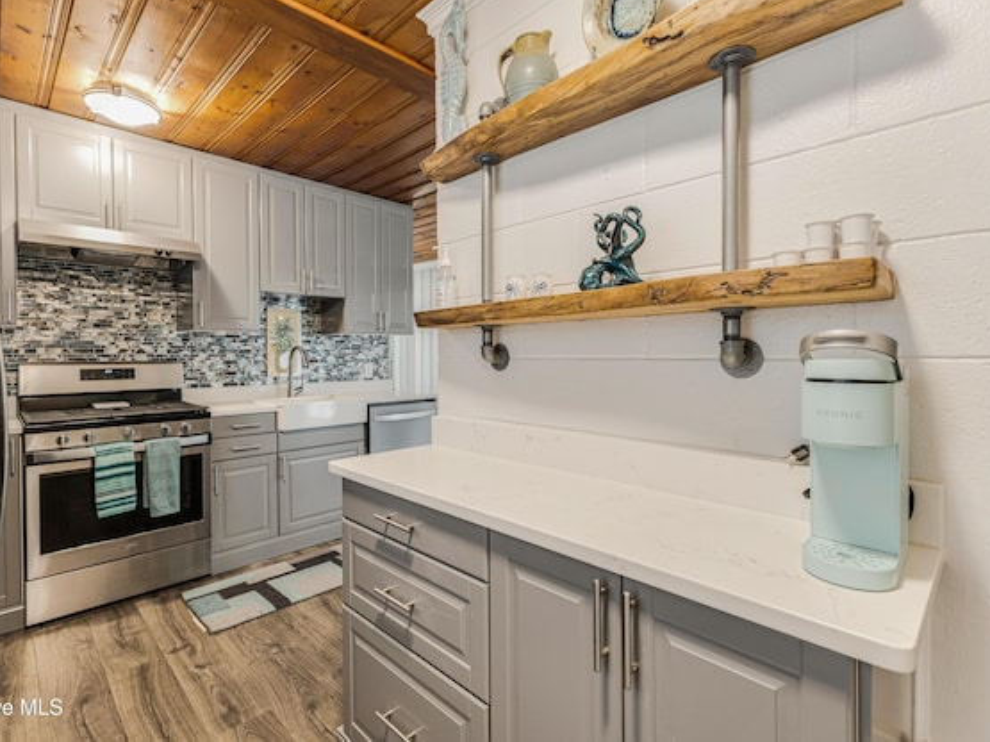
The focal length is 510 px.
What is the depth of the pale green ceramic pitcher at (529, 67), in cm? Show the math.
Endpoints: (526, 32), (526, 96)
Real size: about 18.8 cm
Apparent size = 96 - 32 = 64 px
Depth = focal length * real size / apparent size = 510 * 18.8 / 64 = 149.8 cm
